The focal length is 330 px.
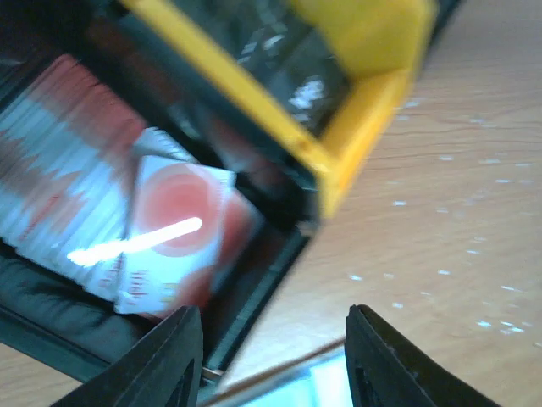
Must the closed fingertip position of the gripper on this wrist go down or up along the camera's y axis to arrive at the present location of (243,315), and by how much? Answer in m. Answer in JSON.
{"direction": "down", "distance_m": 0.024}

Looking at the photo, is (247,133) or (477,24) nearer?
(247,133)

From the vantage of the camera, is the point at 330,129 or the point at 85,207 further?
the point at 330,129

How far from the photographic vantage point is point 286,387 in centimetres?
22.9

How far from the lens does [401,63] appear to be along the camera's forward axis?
0.694 feet

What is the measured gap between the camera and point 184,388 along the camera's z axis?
8.6 centimetres

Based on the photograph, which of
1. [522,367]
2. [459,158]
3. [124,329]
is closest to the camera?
[124,329]

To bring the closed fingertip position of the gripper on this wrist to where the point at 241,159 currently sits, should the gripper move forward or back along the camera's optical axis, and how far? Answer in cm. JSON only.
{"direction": "forward", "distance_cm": 7.4}

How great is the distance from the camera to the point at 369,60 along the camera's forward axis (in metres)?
0.223

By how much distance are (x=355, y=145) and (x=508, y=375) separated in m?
0.305

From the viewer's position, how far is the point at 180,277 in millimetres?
188

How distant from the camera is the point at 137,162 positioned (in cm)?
17.7

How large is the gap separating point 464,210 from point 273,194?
0.213 metres

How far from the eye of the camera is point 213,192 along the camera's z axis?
0.192 metres

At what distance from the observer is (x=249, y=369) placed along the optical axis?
22.3 centimetres

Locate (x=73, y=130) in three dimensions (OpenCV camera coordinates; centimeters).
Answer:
(-9.8, -3.7, 16.5)

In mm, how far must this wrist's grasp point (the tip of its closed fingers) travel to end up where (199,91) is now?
95

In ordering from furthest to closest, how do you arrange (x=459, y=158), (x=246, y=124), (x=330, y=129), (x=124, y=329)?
(x=459, y=158)
(x=330, y=129)
(x=124, y=329)
(x=246, y=124)

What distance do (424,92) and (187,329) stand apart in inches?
11.17

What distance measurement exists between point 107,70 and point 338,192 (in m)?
0.140

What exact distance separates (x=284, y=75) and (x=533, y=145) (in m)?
0.296

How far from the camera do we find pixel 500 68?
0.324 metres

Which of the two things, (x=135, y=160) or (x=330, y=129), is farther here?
(x=330, y=129)

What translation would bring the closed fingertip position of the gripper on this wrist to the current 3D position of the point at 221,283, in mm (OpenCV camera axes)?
(-31, 14, 112)

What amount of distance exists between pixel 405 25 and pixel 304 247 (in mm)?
141

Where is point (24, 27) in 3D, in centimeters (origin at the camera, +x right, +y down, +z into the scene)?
(-11.7, -8.5, 15.8)

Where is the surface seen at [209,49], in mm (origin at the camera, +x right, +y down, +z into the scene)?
(-24, -62, 133)
